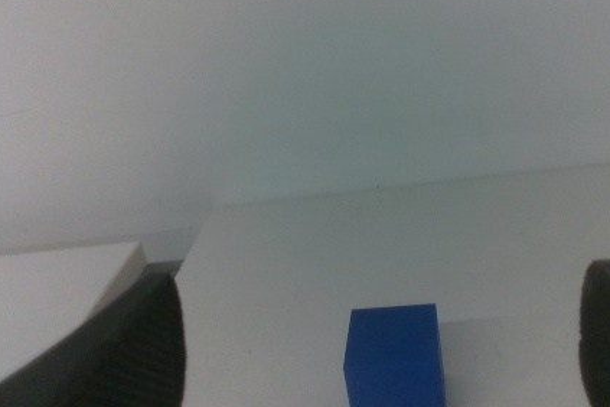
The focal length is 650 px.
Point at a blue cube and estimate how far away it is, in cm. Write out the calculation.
Location: (394, 368)
Edge pixels: (344, 361), (441, 355)
Apparent size = sqrt((441 - 344)^2 + (361 - 355)^2) = 97 px
True size ≈ 5.0 cm
Depth = focal length * true size / apparent size = 650 * 5.0 / 97 = 33.5 cm
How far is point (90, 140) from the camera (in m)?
0.640
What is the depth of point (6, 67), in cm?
61.3
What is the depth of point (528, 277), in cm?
47.5
